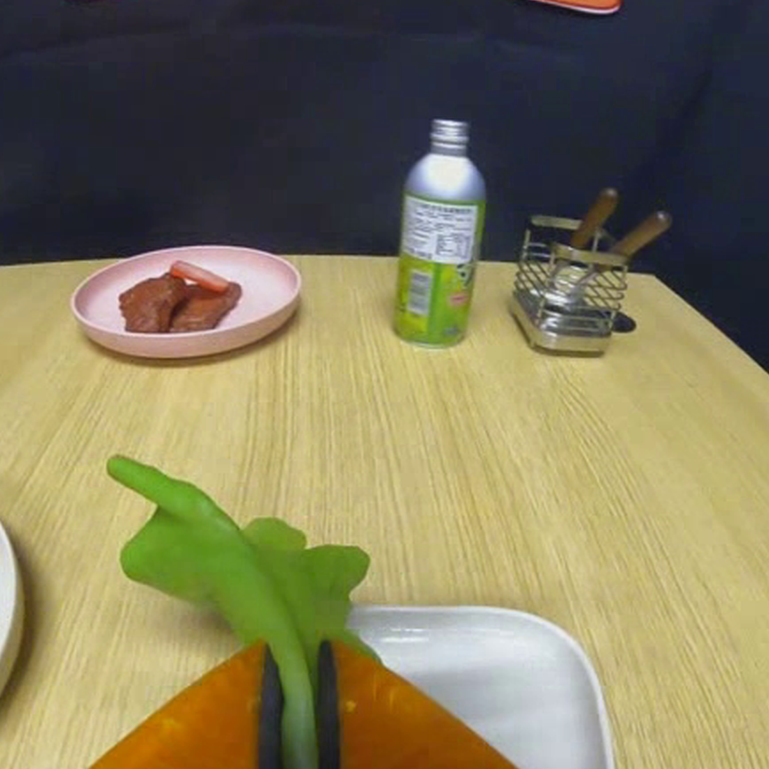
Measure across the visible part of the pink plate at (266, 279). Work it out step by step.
Real span ~ 21.0 cm
Opposite edges: (73, 309), (298, 294)
Span in the image = sqrt((298 - 73)**2 + (309 - 294)**2) = 225 px
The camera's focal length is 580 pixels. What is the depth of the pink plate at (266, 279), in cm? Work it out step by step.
Depth = focal length * real span / span in the image = 580 * 21.0 / 225 = 54.1 cm
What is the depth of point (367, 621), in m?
0.231
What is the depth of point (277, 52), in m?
0.556
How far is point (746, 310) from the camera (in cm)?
65.8
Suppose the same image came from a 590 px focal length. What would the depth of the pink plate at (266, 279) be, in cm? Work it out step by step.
Depth = focal length * real span / span in the image = 590 * 21.0 / 225 = 55.1 cm
